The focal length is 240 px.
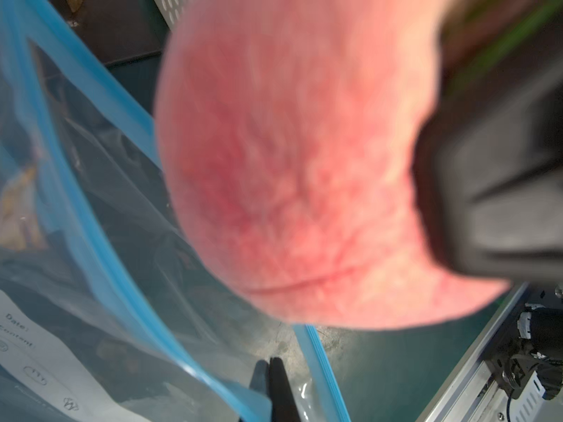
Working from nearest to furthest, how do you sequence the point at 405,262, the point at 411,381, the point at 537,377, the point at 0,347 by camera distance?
1. the point at 405,262
2. the point at 0,347
3. the point at 411,381
4. the point at 537,377

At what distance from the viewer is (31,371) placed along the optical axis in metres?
0.145

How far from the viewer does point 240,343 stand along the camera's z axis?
212mm

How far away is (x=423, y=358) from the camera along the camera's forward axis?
28.7 cm

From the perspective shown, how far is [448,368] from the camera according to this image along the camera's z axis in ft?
0.975

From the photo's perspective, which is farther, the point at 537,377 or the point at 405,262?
the point at 537,377

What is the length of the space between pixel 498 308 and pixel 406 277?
42.1 cm

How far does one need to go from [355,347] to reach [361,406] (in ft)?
0.186

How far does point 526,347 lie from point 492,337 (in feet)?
0.179

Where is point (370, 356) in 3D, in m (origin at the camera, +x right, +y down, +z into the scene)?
(0.099, 0.154, 0.261)

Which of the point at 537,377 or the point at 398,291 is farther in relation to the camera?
the point at 537,377

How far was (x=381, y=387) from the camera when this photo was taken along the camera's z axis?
25.9 cm

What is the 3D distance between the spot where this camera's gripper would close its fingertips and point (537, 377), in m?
0.467

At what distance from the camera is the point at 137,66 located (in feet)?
0.755

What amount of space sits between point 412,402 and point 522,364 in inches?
7.24

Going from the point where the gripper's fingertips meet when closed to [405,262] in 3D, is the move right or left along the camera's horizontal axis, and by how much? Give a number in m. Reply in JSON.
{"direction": "right", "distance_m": 0.033}

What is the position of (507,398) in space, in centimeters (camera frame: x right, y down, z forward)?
(29.8, 23.1, 31.1)

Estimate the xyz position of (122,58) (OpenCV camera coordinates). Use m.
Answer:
(-0.150, -0.133, 0.224)

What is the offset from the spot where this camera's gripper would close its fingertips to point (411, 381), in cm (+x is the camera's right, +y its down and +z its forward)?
(15.9, 13.1, 18.3)

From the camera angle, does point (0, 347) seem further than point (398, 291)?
Yes

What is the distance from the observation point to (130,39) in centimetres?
23.1

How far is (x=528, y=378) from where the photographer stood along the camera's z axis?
32.7cm

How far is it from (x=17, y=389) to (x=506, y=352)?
0.522 metres

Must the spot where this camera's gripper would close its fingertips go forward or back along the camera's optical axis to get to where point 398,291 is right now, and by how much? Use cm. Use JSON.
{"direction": "back", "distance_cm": 3.5}

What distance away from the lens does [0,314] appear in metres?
0.145

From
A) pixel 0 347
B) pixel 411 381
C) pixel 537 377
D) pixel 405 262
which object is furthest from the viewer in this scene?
pixel 537 377

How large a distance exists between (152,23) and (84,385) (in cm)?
30.8
